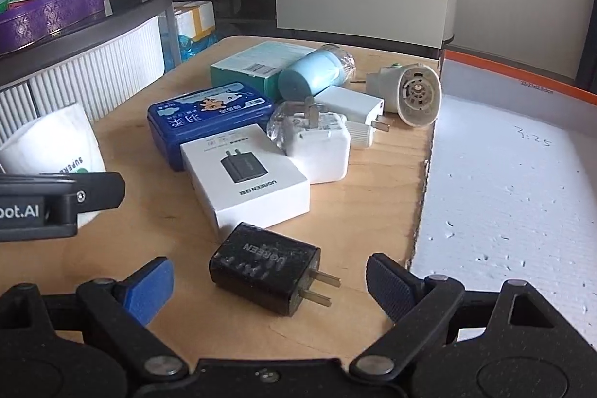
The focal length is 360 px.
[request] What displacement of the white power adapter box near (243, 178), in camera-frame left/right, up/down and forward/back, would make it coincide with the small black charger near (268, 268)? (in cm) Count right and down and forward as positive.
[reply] 1.3, 3.9, -3.7
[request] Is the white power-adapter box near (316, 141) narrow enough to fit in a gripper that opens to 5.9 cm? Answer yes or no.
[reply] yes
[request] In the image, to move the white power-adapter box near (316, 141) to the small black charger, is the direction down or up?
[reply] down
